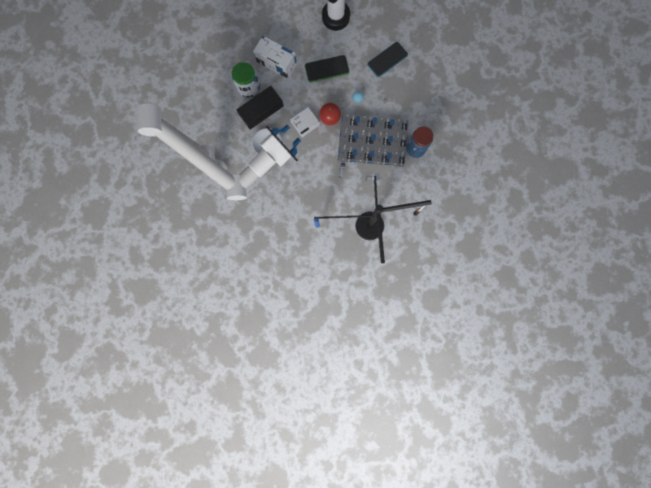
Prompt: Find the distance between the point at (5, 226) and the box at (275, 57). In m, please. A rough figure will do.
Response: 1.1 m

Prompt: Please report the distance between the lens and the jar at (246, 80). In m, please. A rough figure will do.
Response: 1.5 m

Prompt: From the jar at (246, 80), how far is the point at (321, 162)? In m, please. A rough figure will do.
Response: 0.4 m

